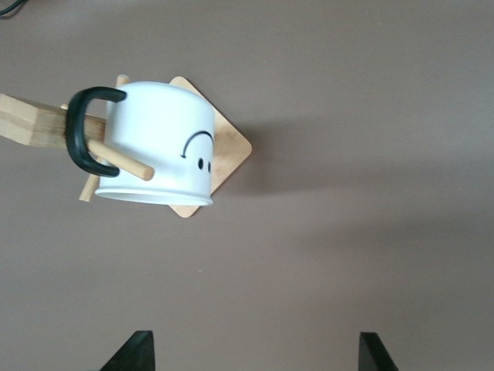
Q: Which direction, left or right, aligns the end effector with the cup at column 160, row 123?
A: Left
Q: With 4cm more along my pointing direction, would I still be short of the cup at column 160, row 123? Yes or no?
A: Yes
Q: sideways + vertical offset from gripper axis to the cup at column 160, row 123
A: Left by 8.0cm; up by 12.5cm
